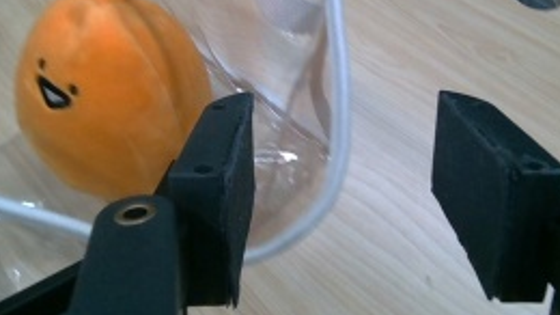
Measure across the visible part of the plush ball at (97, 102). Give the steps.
Physical span ≈ 11.4 cm
Edges: (56, 172), (156, 6)
Apparent span = √((156 - 56)² + (172 - 6)²) = 194 px
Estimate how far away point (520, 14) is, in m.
0.43
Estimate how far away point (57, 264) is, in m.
0.31
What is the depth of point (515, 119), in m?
0.37
